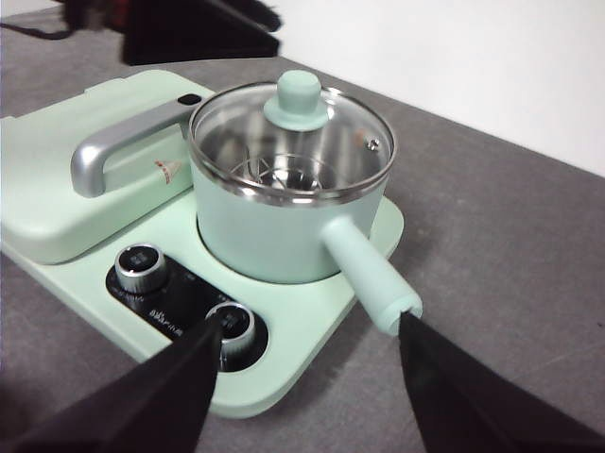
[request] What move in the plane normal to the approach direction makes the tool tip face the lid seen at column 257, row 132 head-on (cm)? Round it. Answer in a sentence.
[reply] Shift it 4 cm to the left and 2 cm up.
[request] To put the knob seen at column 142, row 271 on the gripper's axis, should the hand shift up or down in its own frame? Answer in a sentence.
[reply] To aim directly at the knob seen at column 142, row 271, the end effector must shift, in its own frame, down.
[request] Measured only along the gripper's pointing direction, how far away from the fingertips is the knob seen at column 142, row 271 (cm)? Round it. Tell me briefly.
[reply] Estimated 17 cm.
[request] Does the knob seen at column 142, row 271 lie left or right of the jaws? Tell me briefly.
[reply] Hmm, left.
